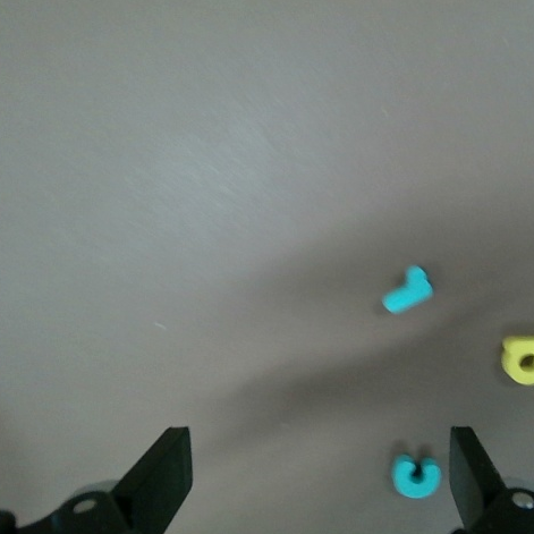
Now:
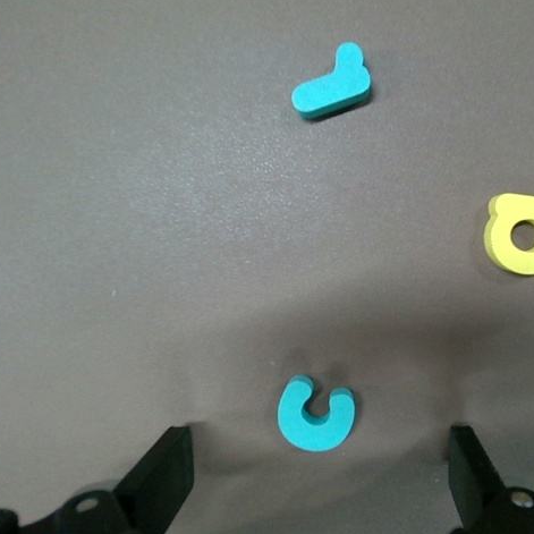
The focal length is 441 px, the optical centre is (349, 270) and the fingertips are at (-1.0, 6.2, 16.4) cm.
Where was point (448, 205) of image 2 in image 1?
[479, 347]
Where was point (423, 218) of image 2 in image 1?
[465, 355]
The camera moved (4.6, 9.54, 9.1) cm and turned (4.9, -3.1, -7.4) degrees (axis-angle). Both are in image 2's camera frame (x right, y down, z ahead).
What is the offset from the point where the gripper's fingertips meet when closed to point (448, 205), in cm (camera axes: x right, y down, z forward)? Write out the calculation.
In image 1: (479, 347)
Lens distortion: small
With the camera's turn undone = (479, 347) rotated by (-4.9, 3.1, 7.4) degrees = (494, 407)
Shift in y = 407 - 205 = 202 px
Pixels from centre = 407 - 270 = 137 px
Depth = (focal length * move down - pixels from centre * move ahead) / shift = (441 * 9.54 - 137 * 9.1) / 202 = (4207.14 - 1246.7) / 202 = 2960.44 / 202 = 14.7 cm
Right of the camera = (x - centre x) * depth / focal length = (448 - 349) * 14.7 / 441 = 3.3 cm
Down from the camera = (y - centre y) * depth / focal length = (205 - 270) * 14.7 / 441 = -2.2 cm
From the fingertips = (right, down, depth) - fingertips = (3.3, -2.2, 14.7) - (-1.0, 6.2, 16.4) = (4.3, -8.4, -1.7) cm
If I closed now, would that point be between the fingertips? no
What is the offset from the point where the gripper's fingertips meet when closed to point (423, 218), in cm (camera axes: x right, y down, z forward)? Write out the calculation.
In image 1: (465, 355)
Lens distortion: small
With the camera's turn undone = (465, 355) rotated by (-4.9, 3.1, 7.4) degrees = (479, 413)
Shift in y = 413 - 218 = 195 px
Pixels from centre = 413 - 270 = 143 px
Depth = (focal length * move down - pixels from centre * move ahead) / shift = (441 * 9.54 - 143 * 9.1) / 195 = (4207.14 - 1301.3) / 195 = 2905.84 / 195 = 14.9 cm
Right of the camera = (x - centre x) * depth / focal length = (423 - 349) * 14.9 / 441 = 2.5 cm
Down from the camera = (y - centre y) * depth / focal length = (218 - 270) * 14.9 / 441 = -1.8 cm
From the fingertips = (right, down, depth) - fingertips = (2.5, -1.8, 14.9) - (-1.0, 6.2, 16.4) = (3.5, -8.0, -1.5) cm
If I closed now, would that point be between the fingertips? no
